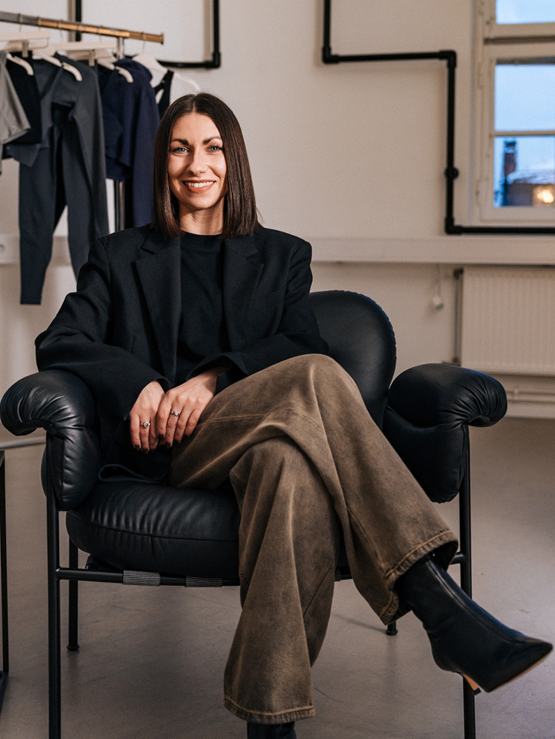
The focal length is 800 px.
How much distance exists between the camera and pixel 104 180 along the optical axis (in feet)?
11.0

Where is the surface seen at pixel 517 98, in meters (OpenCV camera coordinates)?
(1.27, -1.43, 4.24)

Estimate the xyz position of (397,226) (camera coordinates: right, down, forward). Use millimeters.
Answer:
(653, -776, 4367)

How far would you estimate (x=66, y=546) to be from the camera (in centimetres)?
245

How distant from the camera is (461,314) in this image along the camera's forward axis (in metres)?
4.34

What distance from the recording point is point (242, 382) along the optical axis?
4.88ft

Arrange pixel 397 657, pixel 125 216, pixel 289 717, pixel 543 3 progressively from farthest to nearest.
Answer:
pixel 543 3
pixel 125 216
pixel 397 657
pixel 289 717

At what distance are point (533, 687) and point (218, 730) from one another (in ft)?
2.17

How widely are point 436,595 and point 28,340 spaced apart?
3392mm

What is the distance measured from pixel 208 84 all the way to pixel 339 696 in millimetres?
3635

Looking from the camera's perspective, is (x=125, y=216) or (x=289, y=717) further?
(x=125, y=216)

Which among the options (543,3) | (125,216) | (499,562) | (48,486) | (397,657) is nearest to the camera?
(48,486)

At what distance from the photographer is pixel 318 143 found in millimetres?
4383

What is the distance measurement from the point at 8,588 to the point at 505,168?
11.0ft

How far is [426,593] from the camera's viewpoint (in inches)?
48.6

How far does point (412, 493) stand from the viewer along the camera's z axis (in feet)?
4.18

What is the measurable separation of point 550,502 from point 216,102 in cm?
191

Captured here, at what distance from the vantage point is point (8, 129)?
10.4 feet

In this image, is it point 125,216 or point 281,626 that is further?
point 125,216

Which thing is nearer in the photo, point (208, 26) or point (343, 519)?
point (343, 519)

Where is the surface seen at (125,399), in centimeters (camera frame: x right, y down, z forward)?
(-29, 6, 153)

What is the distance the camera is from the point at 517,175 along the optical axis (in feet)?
14.1

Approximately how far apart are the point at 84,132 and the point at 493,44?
225 cm
